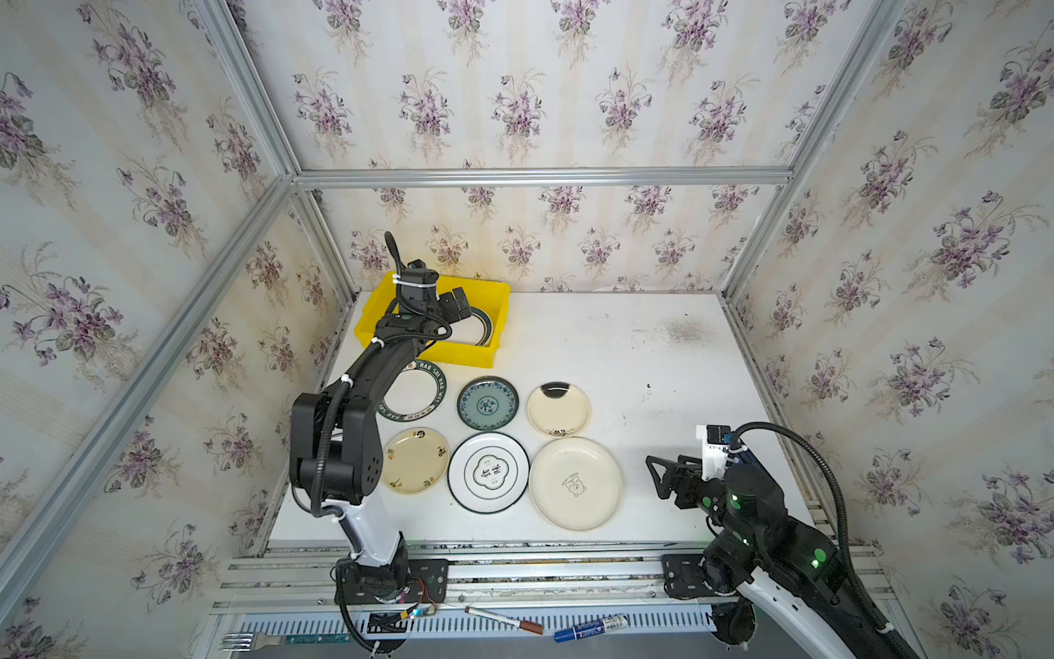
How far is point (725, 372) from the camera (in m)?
1.066
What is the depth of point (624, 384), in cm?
102.5
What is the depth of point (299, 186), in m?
0.952
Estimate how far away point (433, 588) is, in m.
0.730
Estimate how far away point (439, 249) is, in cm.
118.1
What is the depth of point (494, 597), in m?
0.728
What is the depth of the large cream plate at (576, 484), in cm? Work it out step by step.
Endpoints: (576, 436), (576, 531)
Actual size ≈ 19.4 cm
Apparent size = 531 - 436 = 95 px
Focal length ≈ 400 px
Depth = focal length × actual size / apparent size = 400 × 19.4 / 95 = 81.7 cm
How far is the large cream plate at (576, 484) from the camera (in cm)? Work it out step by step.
Endpoints: (528, 484), (623, 484)
Actual size ≈ 20.2 cm
Apparent size = 623 - 528 = 95 px
Depth = focal length × actual size / apparent size = 400 × 20.2 / 95 = 85.1 cm
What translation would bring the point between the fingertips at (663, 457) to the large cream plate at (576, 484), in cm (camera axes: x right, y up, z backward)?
-15.2, -8.8, -10.2
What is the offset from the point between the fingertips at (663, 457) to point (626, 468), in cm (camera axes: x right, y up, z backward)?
-3.9, -6.2, -12.6
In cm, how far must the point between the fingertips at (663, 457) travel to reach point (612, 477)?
14.9
